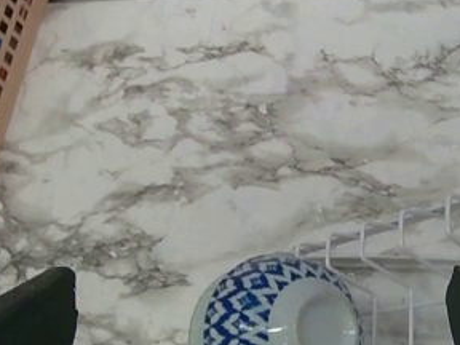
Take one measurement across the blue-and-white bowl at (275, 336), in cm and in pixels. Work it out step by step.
Real size ≈ 11.5 cm
Opposite edges: (189, 340), (361, 340)
Size in the image = 361 - 189 = 172 px
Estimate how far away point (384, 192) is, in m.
0.563
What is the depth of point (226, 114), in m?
0.639
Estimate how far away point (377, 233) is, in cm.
55.2
